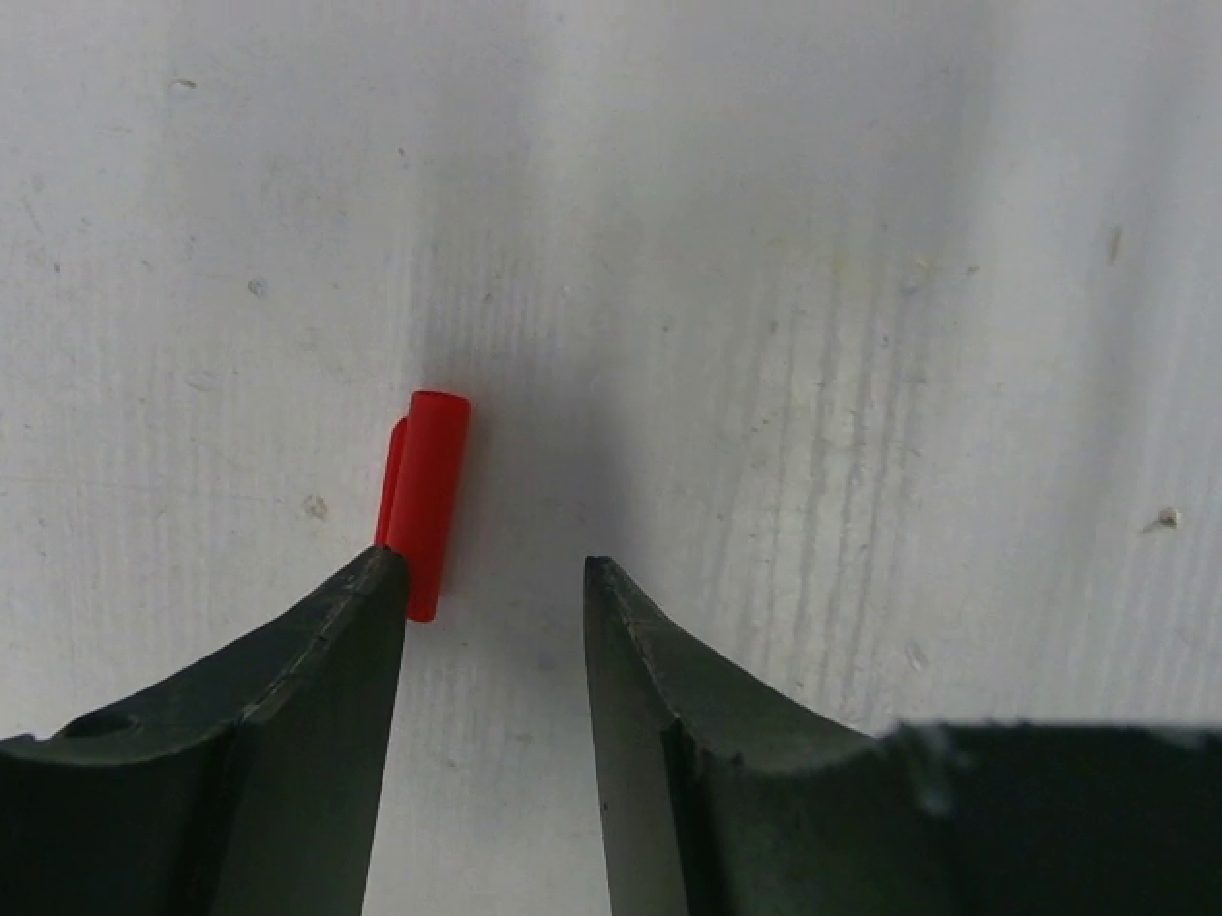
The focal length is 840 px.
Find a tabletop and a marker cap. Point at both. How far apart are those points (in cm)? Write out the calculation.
Tabletop: pixel (903, 291), depth ≈ 14.6 cm
Marker cap: pixel (421, 494), depth ≈ 15.3 cm
Offset in the image plane ≈ 9.2 cm
Depth offset = 15.3 − 14.6 = 0.7 cm
Straight-line distance = √(offset in the image plane² + depth offset²) = √(9.2² + 0.7²) = 9.2 cm
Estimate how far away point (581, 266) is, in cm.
15.1
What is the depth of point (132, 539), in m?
0.170
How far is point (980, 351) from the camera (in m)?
0.147
